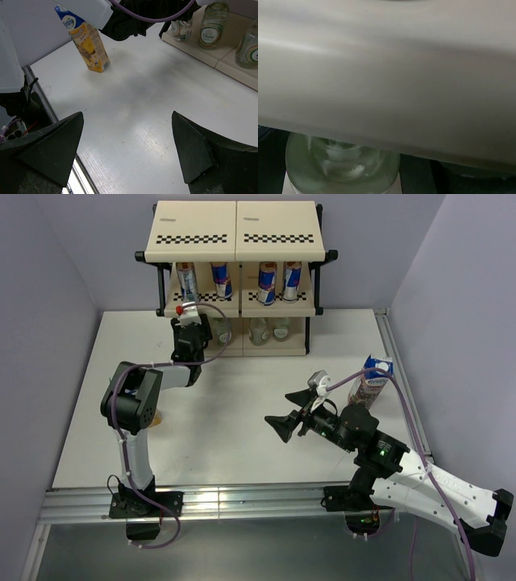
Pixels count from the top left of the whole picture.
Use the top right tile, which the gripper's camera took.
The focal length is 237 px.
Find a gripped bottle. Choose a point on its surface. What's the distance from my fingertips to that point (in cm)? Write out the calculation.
Where the fingertips would meet: pixel (345, 118), depth ~ 14.9 cm
Gripped bottle: pixel (341, 179), depth ~ 11.5 cm
Forward = object depth - fingertip depth = 11.5 - 14.9 = -3.4 cm
Right of the fingertips ~ -0.1 cm
Down from the fingertips ~ 2.6 cm
Total distance = sqrt(forward**2 + right**2 + down**2) = sqrt((-3.4)**2 + (-0.1)**2 + 2.6**2) = 4.3 cm
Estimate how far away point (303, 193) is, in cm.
11.5
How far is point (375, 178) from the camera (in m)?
0.117
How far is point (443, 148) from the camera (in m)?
0.055
